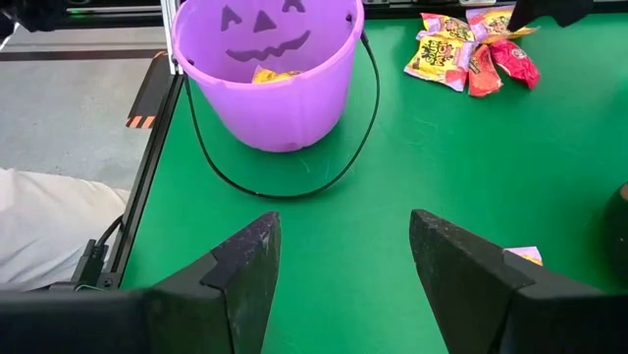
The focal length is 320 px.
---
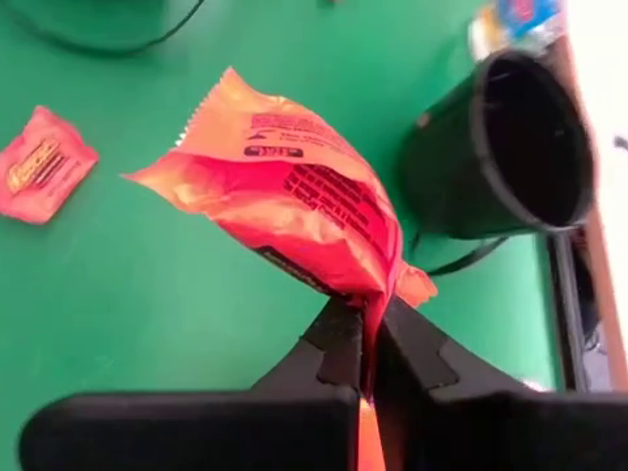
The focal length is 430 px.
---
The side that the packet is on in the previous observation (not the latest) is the right.
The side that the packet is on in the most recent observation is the left.
